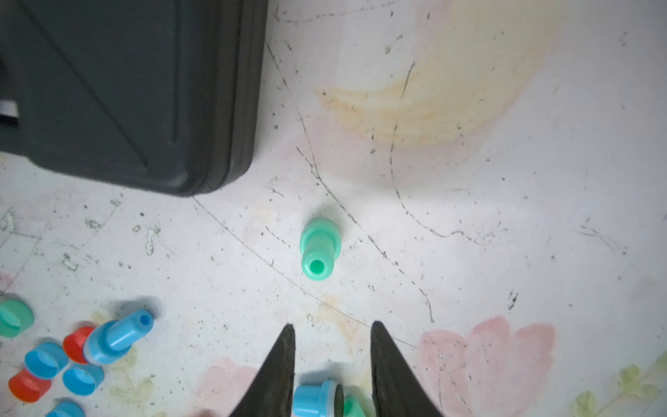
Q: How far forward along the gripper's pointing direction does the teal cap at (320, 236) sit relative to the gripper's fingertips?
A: 5.1cm
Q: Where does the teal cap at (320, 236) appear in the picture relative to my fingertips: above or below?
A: above
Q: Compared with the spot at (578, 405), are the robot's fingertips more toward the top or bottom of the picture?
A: top
